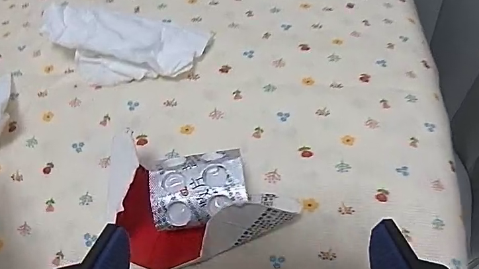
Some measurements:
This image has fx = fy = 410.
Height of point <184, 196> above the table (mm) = 26
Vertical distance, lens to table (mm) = 173
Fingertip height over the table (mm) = 52
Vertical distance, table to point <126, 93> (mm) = 0
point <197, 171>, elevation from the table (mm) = 27
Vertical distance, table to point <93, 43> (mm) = 25
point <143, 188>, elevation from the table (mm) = 28
